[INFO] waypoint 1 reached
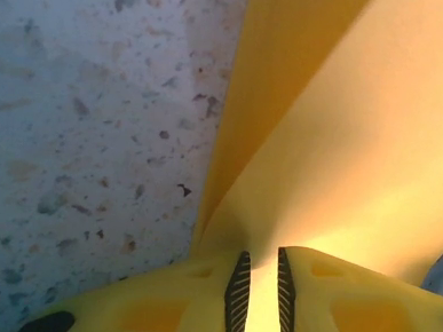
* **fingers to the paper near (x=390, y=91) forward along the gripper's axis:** 2 centimeters
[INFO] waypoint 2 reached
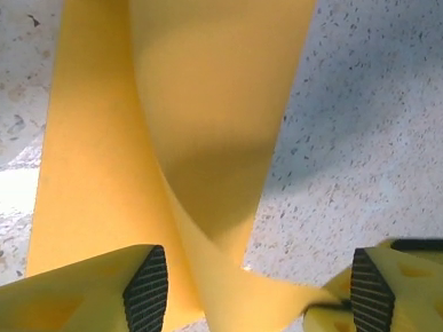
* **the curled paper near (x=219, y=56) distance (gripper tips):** 8 centimeters
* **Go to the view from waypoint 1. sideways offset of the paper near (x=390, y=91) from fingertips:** right by 3 centimeters
